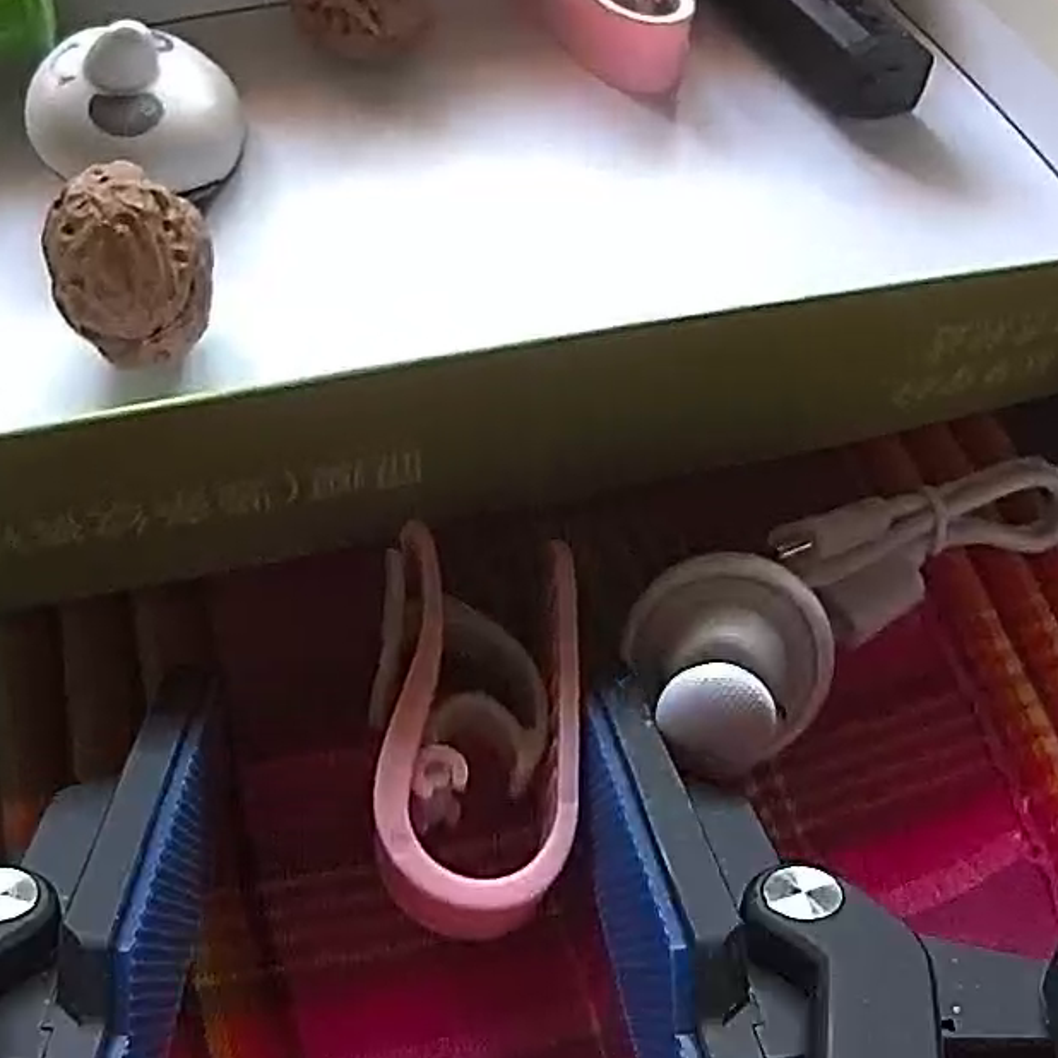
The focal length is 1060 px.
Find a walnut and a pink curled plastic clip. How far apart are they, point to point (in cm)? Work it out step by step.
Walnut: at (122, 245), depth ≈ 13.8 cm
Pink curled plastic clip: at (627, 21), depth ≈ 19.3 cm
Difference in the image plane ≈ 9.9 cm
Depth difference = 19.3 - 13.8 = 5.5 cm
Straight-line distance = √(difference in the image plane² + depth difference²) = √(9.9² + 5.5²) = 11.3 cm
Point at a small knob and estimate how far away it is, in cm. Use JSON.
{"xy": [122, 52], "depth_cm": 17.0}
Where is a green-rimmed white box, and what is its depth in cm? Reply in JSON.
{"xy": [493, 276], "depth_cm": 17.1}
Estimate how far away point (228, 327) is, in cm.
16.4
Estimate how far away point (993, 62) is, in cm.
20.3
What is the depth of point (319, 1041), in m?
0.102
